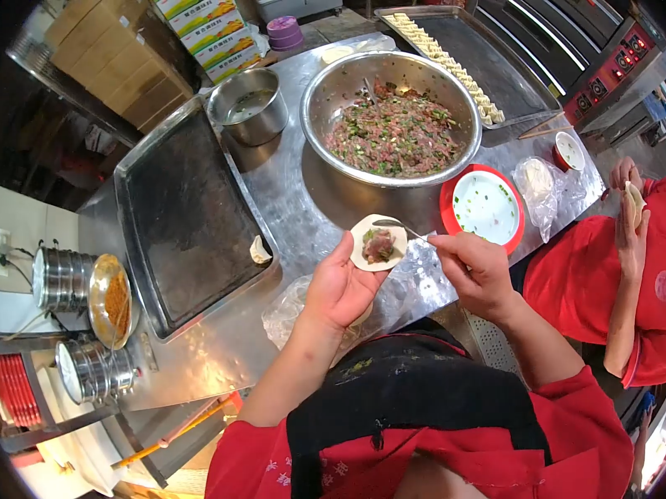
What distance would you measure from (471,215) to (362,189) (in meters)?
0.248

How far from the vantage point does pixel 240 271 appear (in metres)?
0.519

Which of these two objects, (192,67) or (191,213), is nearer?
(191,213)

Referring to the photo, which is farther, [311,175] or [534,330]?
[311,175]

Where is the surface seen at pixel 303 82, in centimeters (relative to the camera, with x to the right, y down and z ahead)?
(-8.0, -44.3, 57.1)

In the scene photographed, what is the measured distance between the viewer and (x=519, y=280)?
1.980ft

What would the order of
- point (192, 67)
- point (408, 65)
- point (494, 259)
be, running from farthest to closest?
point (192, 67), point (408, 65), point (494, 259)

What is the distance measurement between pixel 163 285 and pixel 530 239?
893 mm

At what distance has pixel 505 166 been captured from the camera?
48.4 centimetres

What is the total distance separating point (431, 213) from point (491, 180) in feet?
0.509

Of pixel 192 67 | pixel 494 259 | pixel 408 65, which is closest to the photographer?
pixel 494 259

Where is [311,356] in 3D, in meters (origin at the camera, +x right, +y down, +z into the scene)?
(-0.025, 0.123, 0.276)

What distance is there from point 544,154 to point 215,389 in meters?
1.030

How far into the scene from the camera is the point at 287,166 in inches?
21.28

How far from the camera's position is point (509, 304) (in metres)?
0.221

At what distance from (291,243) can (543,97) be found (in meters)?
0.833

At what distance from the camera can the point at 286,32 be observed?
4.230ft

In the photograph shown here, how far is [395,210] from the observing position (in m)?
0.543

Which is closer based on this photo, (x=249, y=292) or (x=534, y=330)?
(x=534, y=330)

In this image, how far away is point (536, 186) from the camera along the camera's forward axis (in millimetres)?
384

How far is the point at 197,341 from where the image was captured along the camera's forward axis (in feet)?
1.658

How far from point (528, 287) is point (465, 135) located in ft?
1.508

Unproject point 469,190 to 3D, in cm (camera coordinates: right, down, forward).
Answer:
(27.6, -12.1, 45.6)
